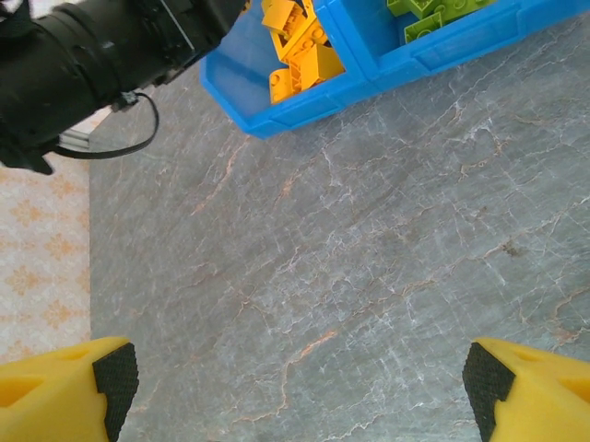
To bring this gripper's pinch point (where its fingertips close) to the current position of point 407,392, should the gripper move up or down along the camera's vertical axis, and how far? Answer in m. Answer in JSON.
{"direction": "down", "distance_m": 0.114}

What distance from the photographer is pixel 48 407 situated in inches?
2.47

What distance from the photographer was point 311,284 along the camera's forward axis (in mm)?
381

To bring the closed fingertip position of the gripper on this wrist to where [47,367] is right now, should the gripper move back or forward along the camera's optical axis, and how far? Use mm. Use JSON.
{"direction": "back", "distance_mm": 21}

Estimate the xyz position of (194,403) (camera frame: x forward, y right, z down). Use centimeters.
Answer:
(47.9, -13.9, 24.9)

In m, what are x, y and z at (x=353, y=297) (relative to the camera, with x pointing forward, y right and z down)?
(0.348, 0.053, 0.077)

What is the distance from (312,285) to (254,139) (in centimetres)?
20.4

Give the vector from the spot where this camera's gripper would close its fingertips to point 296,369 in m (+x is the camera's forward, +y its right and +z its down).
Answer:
(0.287, -0.003, 0.126)

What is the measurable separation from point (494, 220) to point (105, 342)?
0.278 meters

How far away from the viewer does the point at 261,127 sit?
1.263 ft

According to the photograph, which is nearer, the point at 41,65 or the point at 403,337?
the point at 41,65

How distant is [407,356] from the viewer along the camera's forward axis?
0.309m

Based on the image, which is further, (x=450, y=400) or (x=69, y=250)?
(x=69, y=250)

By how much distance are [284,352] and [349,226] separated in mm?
158

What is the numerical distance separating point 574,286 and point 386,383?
0.166 metres

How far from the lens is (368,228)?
347mm

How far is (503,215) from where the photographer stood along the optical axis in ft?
0.903

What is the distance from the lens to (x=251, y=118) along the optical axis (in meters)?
0.386

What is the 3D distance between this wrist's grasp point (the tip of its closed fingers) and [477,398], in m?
0.045

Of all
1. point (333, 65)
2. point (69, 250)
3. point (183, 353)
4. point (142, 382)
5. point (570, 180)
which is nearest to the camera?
point (570, 180)

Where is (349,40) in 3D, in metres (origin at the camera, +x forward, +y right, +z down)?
(0.277, 0.039, -0.137)

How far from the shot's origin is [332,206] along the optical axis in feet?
1.232

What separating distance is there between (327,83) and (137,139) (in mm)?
475

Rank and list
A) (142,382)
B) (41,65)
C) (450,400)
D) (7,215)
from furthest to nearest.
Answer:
(7,215), (142,382), (450,400), (41,65)

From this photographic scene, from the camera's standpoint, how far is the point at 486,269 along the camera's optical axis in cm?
27.8

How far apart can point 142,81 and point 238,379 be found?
348 mm

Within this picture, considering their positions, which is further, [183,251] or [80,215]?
[80,215]
